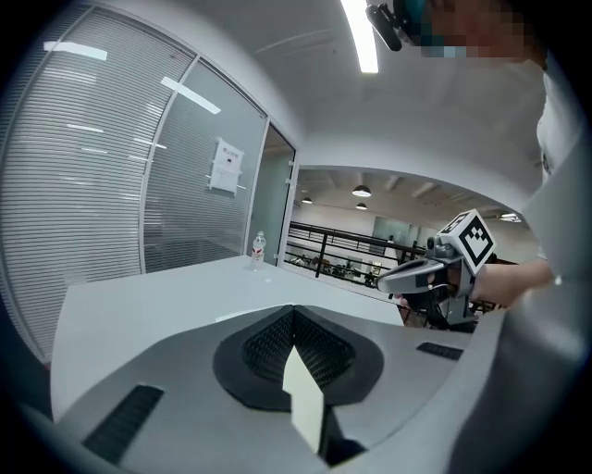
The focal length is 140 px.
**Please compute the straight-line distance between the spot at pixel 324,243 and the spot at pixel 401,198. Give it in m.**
4.472 metres.

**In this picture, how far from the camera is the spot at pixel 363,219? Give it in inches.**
200.3 inches.

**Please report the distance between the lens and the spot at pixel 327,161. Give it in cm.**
219.0 centimetres.

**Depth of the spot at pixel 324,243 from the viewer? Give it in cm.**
240.8 centimetres.

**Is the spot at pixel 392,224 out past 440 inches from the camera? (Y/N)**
N.

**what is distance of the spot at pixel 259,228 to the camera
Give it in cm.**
202.3 centimetres.

